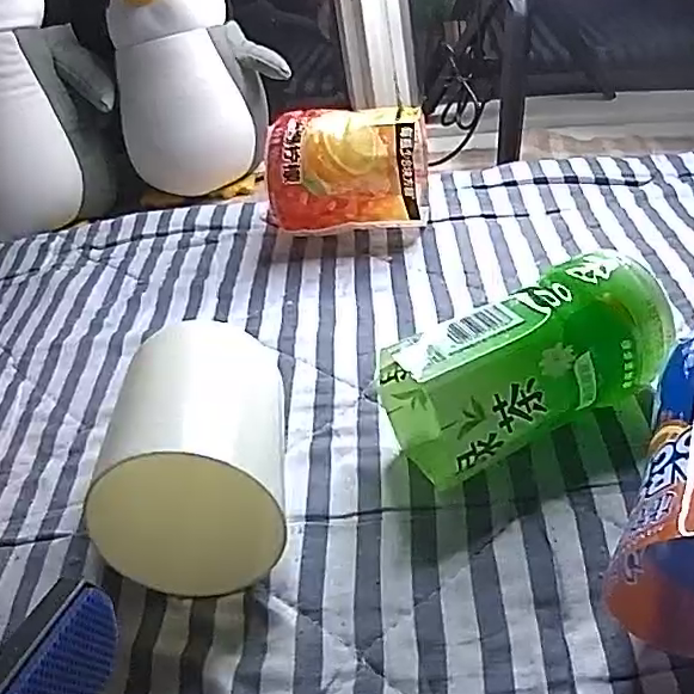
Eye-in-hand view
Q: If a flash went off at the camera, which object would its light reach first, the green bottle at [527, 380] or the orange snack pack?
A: the green bottle
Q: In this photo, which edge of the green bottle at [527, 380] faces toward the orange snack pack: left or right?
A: left
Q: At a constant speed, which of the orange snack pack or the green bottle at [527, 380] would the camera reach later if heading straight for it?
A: the orange snack pack
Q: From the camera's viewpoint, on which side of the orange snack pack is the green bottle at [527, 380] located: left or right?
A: right
